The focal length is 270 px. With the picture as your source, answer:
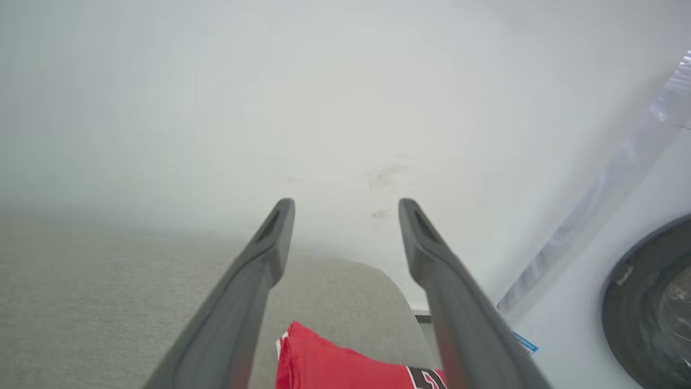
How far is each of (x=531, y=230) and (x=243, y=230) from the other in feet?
2.315

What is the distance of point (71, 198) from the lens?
466 mm

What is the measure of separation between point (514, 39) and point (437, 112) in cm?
16.9

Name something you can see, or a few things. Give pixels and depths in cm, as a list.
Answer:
- garment [334, 362]: 25.2 cm

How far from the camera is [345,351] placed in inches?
10.88

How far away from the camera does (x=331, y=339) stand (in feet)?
1.027

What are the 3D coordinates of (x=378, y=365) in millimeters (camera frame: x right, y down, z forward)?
(38, 189, 277)

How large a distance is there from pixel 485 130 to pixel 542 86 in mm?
125

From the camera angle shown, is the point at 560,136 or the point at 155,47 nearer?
the point at 155,47

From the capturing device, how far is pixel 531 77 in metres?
0.467

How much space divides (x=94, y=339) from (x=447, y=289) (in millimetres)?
330

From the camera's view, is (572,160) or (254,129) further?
(572,160)

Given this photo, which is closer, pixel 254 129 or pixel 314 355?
pixel 314 355

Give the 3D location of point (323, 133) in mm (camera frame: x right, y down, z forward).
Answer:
(-37, -102, 480)

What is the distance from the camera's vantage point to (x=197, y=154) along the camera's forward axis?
46.5 centimetres

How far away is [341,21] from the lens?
398 mm

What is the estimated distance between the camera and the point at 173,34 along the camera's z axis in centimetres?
37.7

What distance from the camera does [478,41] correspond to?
43.2cm
